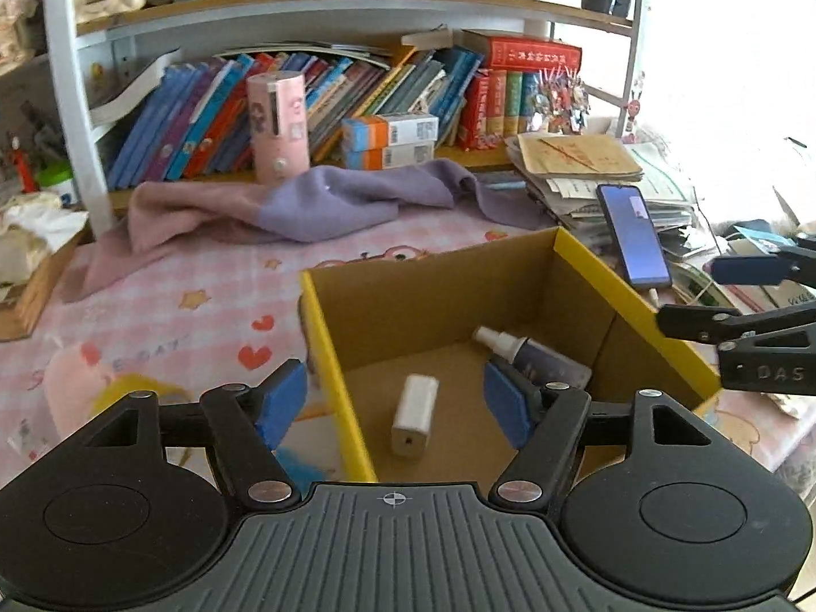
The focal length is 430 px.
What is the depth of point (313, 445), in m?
0.321
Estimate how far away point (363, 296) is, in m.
0.347
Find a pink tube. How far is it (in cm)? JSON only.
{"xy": [278, 127], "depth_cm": 56.0}
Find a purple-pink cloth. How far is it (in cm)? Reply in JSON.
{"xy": [327, 201], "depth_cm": 55.4}
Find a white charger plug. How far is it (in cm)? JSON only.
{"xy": [415, 413], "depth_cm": 30.0}
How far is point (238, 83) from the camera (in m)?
0.587
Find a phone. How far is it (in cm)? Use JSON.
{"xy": [632, 236], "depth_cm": 51.3}
